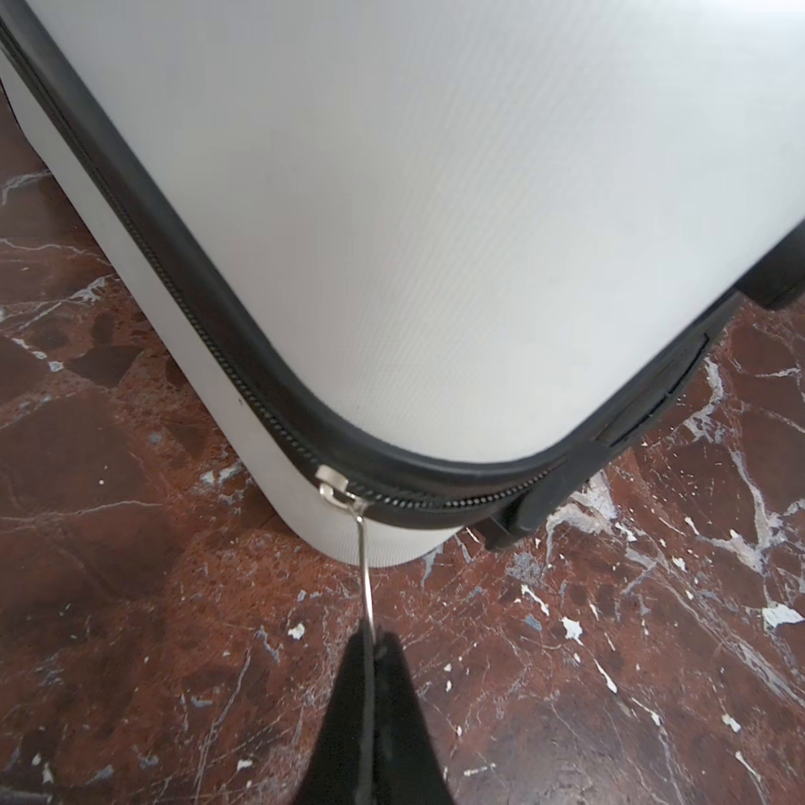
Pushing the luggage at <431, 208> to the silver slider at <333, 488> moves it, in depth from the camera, farther
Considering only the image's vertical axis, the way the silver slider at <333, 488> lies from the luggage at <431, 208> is down.
